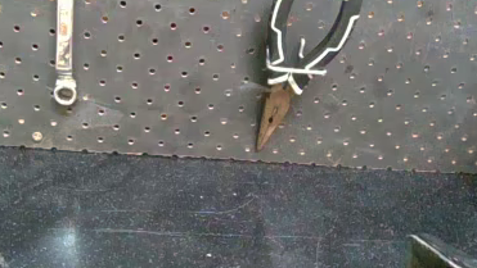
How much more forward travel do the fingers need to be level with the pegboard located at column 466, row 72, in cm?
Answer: 27.9 cm
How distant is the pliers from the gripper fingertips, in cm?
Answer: 22.9 cm
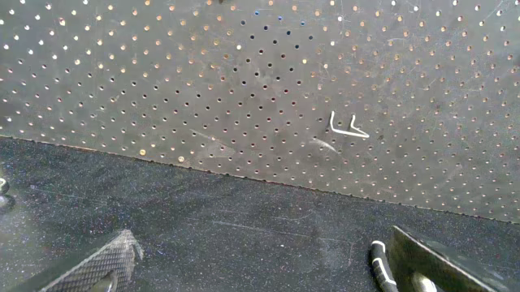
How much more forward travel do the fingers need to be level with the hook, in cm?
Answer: 25.0 cm
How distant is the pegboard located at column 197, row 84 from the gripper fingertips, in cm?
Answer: 25.5 cm
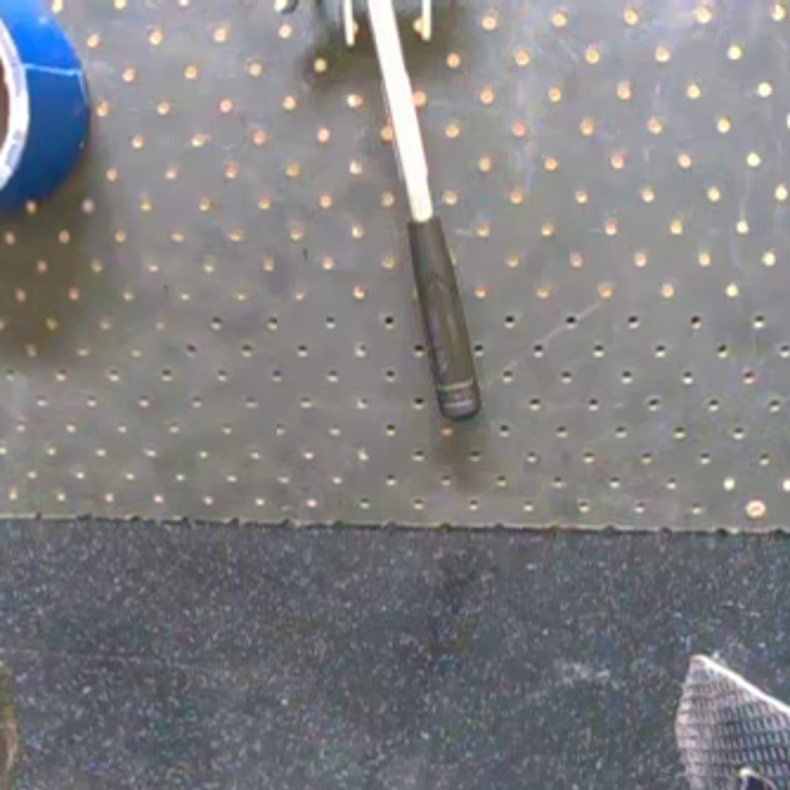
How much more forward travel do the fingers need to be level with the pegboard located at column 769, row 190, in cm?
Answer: 23.6 cm
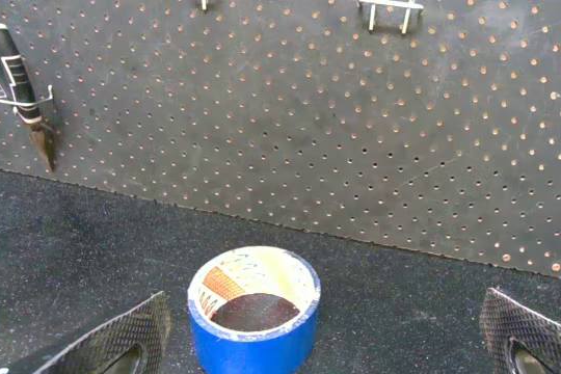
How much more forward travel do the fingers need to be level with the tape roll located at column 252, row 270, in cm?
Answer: 13.5 cm
